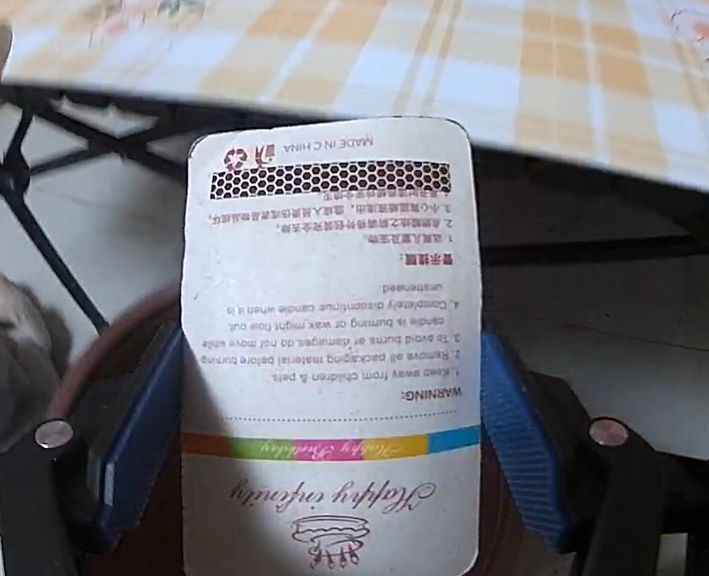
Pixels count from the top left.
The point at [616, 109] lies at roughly 6 in from the camera.
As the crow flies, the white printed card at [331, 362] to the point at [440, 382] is 1 in.
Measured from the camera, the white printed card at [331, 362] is 4 in away.
